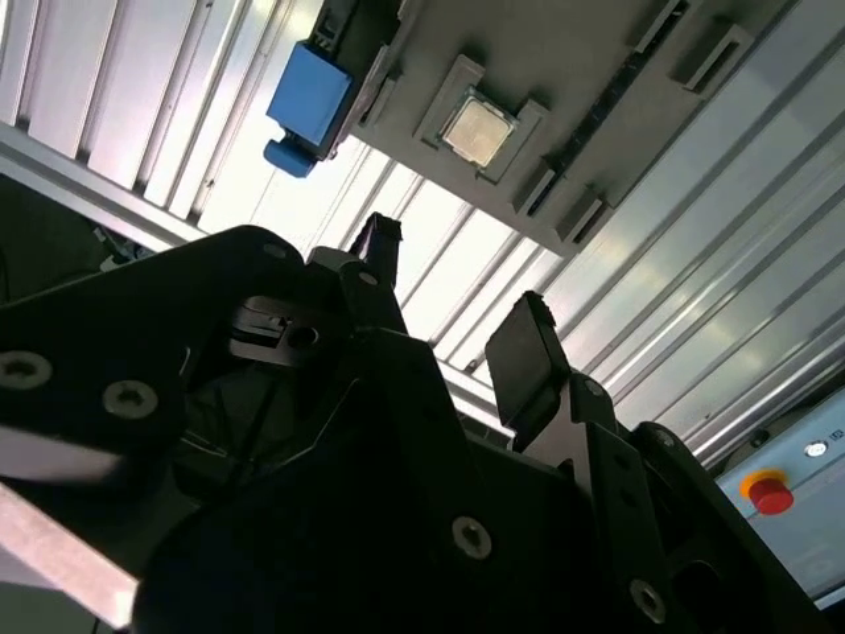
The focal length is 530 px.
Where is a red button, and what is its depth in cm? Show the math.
Pixel: (770, 495)
Edge pixels: (763, 480), (779, 513)
Span in the image = sqrt((779 - 763)^2 + (513 - 480)^2) = 37 px
Actual span ≈ 2.9 cm
Depth = focal length * actual span / span in the image = 530 * 2.9 / 37 = 41.5 cm
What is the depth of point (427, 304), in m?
0.400
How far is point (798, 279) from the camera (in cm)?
37.4
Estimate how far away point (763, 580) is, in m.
0.091
